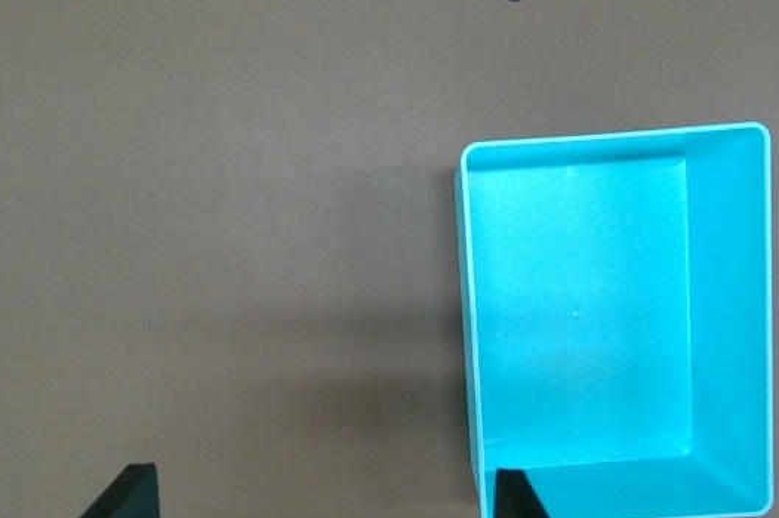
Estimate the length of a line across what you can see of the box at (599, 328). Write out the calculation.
True size ~ 24.6 cm
Edges: (465, 336), (771, 319)
Size in the image = sqrt((771 - 465)**2 + (336 - 319)**2) = 306 px
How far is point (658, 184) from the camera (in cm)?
54.0
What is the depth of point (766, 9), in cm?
52.8
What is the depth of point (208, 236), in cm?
54.5
